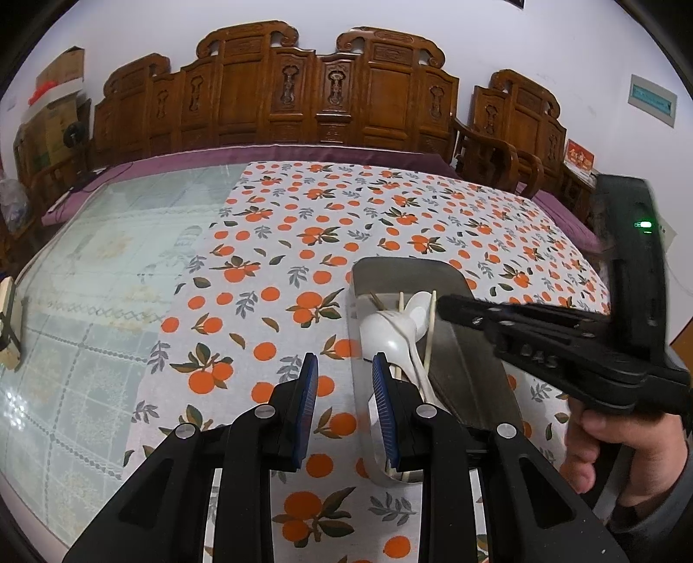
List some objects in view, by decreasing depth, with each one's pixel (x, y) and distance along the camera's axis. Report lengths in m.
- carved wooden armchair: [515, 109], 0.963 m
- carved wooden armchair: [482, 158], 0.827 m
- orange print tablecloth: [265, 286], 0.298 m
- white spoon: [403, 325], 0.243 m
- gray metal tray: [465, 375], 0.242 m
- white spoon: [378, 334], 0.237 m

